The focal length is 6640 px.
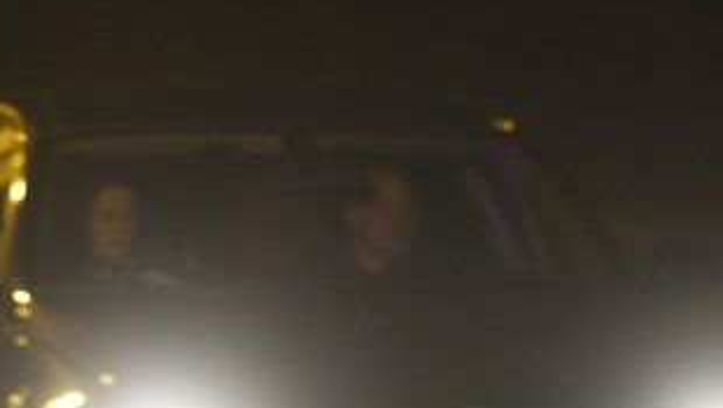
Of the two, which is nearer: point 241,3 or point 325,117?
point 325,117

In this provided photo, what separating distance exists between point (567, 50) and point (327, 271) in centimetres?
3231

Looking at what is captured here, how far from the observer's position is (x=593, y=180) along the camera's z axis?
160ft

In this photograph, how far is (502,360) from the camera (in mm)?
15473

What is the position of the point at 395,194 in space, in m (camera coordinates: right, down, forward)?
(0.09, -0.03, 18.04)

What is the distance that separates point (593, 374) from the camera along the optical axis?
1533cm

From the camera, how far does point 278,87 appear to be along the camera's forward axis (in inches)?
768

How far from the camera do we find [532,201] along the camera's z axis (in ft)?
60.4

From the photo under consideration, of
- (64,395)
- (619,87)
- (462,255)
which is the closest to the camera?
(64,395)

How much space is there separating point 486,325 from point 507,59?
115 feet

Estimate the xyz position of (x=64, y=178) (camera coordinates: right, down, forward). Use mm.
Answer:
(-797, -69, 17800)

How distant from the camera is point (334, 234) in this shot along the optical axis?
17.9 m

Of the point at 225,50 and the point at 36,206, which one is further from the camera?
the point at 225,50

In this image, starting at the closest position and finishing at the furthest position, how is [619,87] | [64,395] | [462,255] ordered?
[64,395] < [462,255] < [619,87]

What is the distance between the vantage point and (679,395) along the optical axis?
14983 millimetres

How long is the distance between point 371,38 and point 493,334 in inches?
1542

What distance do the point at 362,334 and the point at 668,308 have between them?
1.28 meters

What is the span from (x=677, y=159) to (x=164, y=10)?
1726 centimetres

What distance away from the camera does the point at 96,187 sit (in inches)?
703

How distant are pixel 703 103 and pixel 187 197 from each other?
94.0 ft

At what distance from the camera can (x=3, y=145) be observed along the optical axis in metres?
18.6

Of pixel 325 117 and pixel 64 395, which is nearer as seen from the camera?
pixel 64 395

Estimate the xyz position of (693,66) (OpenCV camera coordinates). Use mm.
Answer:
(2333, -966, 46760)
